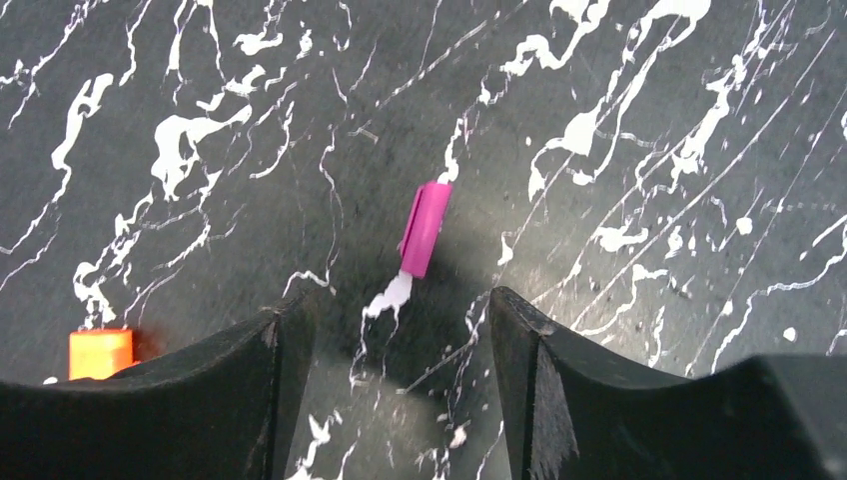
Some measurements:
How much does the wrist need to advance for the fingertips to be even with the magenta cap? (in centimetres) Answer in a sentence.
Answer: Moving straight along its axis, the tool tip reaches the level of the magenta cap after 5.1 centimeters.
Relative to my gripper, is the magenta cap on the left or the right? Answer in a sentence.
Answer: Relative to the gripper, the magenta cap is on the right.
